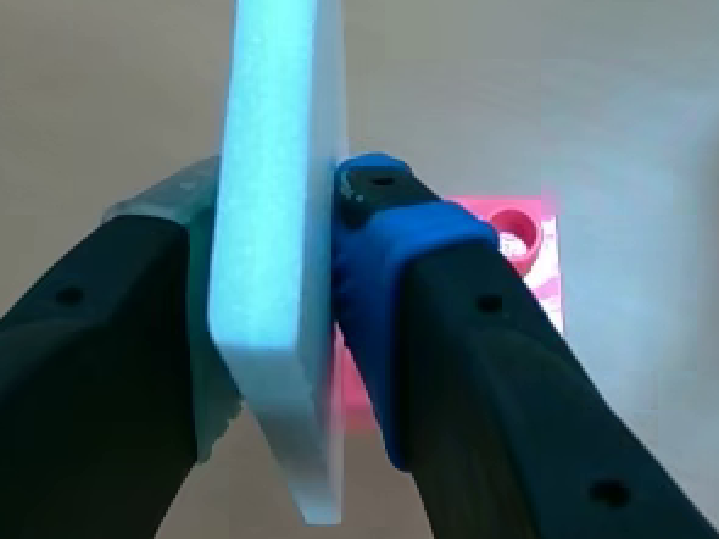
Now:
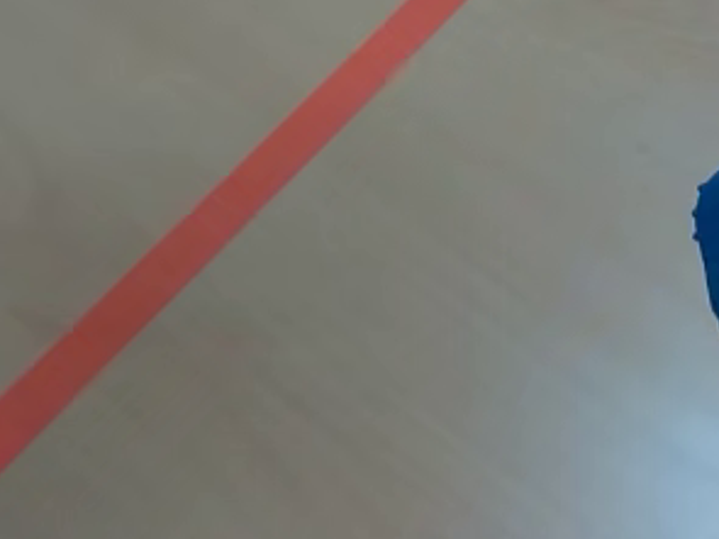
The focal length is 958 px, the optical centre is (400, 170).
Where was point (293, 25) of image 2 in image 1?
out of view
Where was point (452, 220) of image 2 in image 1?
out of view
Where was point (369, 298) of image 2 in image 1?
out of view
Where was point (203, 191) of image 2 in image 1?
out of view
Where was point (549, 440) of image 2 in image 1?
out of view
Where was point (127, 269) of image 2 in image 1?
out of view
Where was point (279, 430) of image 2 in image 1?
out of view
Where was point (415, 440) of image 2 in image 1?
out of view
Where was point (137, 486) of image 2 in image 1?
out of view
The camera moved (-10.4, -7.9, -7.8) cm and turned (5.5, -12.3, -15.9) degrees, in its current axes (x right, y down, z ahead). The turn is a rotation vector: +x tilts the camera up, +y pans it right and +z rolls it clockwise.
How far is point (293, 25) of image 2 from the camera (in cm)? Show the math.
Same point in image 1: out of view, so can't triangulate
Depth ≈ 39.7 cm
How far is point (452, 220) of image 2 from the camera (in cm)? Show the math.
Same point in image 1: out of view, so can't triangulate
Depth ≈ 34.5 cm
